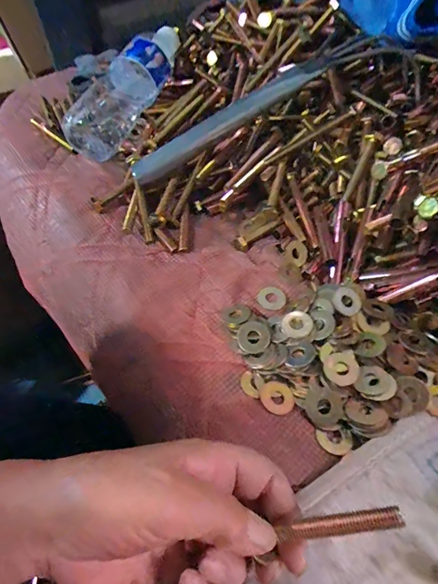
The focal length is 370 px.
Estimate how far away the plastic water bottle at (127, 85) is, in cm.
48.2
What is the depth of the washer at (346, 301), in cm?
30.3
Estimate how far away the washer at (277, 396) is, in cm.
27.0
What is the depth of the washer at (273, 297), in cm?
32.6
